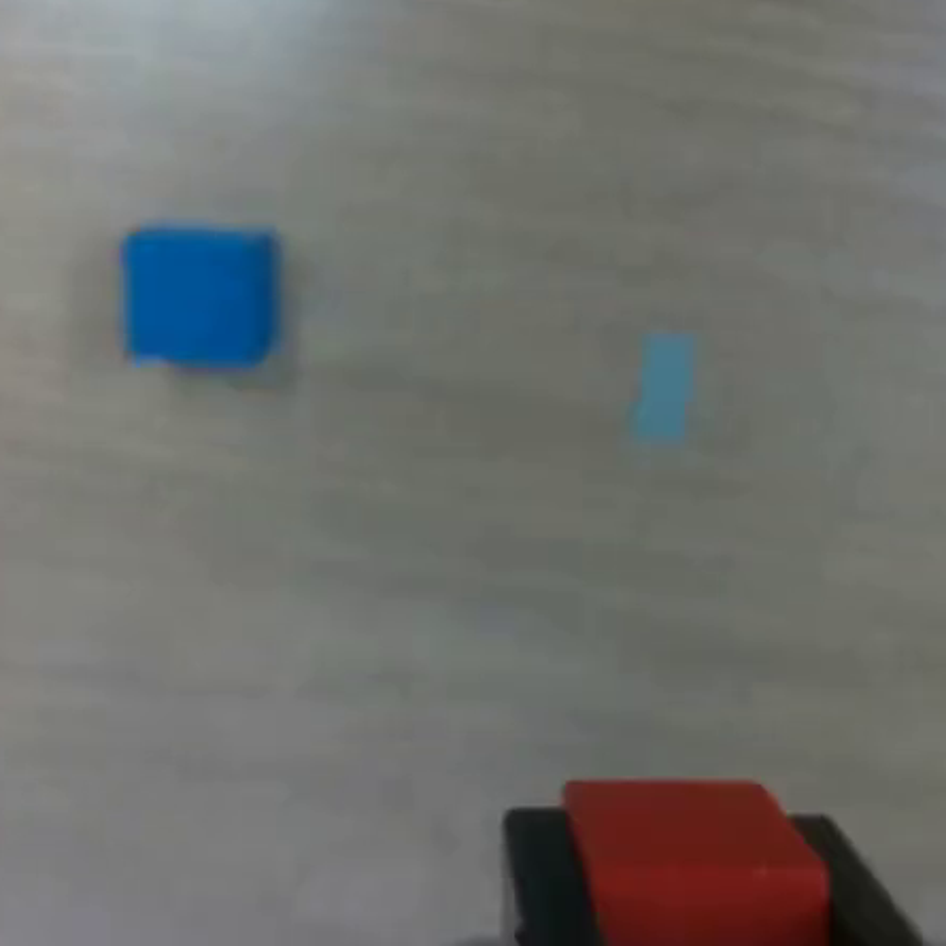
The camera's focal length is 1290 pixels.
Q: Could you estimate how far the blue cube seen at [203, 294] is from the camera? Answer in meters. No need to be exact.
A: 0.25 m.
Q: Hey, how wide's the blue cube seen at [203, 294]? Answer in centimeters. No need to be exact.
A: 3 cm.
